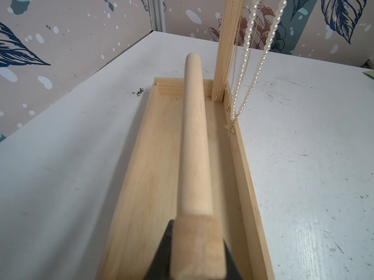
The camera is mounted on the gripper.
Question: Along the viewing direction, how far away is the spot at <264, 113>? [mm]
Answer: roughly 315 millimetres

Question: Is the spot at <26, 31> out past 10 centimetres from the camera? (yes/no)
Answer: yes

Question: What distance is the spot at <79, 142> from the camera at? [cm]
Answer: roughly 26.5 centimetres

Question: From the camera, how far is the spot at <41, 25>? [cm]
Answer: roughly 30.5 centimetres

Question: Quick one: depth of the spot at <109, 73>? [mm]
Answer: roughly 395 millimetres

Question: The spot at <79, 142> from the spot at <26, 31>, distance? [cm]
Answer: roughly 21.9 centimetres

